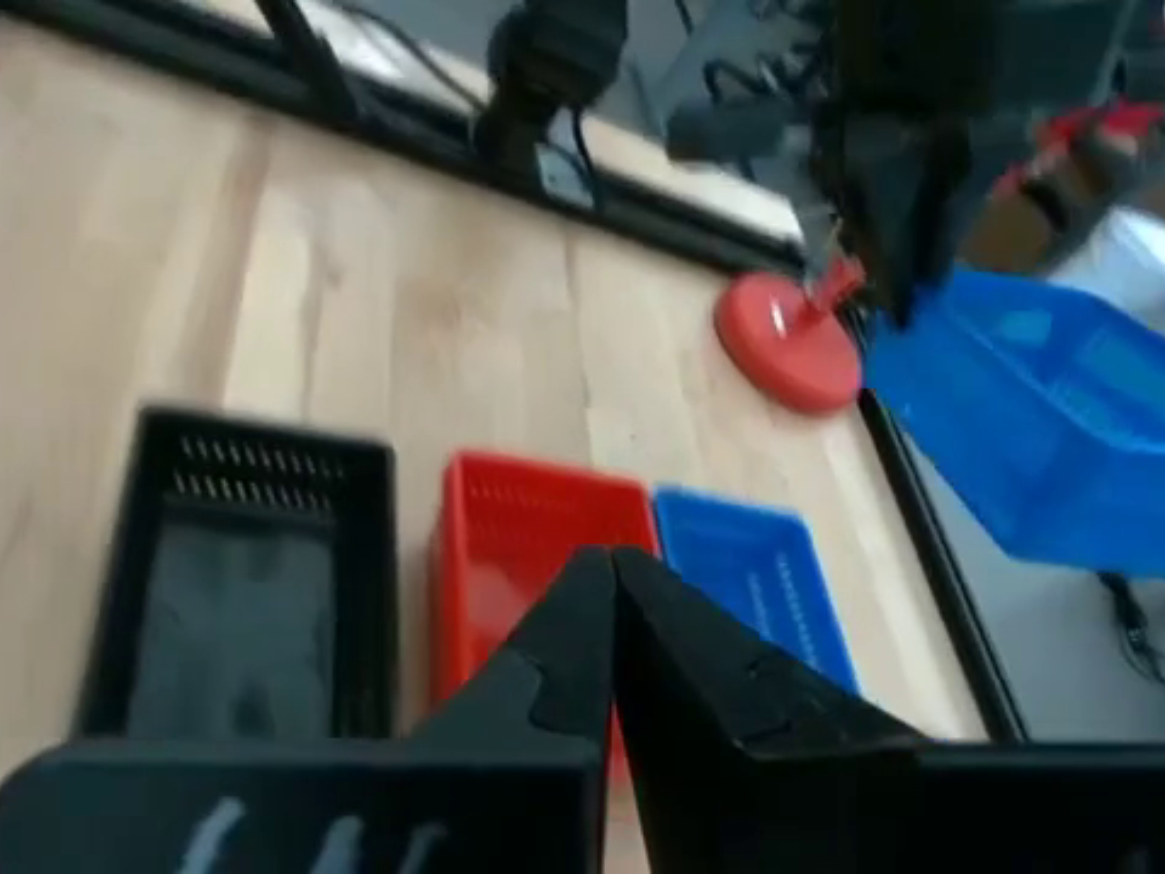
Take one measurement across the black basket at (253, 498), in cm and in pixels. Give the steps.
True size: about 10.9 cm
Edges: (107, 570), (393, 588)
Apparent size = sqrt((393 - 107)^2 + (588 - 570)^2) = 287 px
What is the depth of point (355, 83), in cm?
60.5
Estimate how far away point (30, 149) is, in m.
0.459
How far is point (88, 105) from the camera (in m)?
0.500
